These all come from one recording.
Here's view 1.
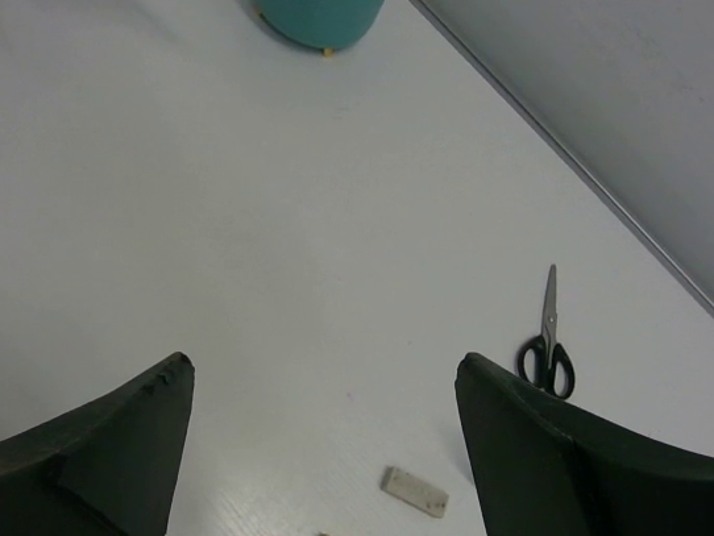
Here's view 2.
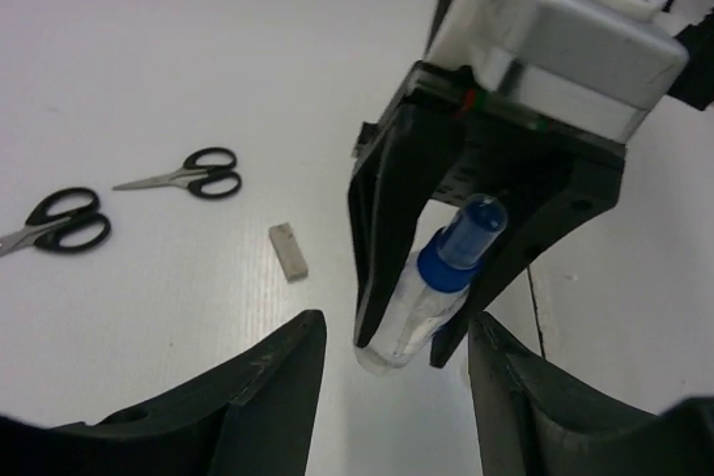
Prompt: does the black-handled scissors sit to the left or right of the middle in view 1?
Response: right

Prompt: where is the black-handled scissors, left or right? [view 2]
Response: left

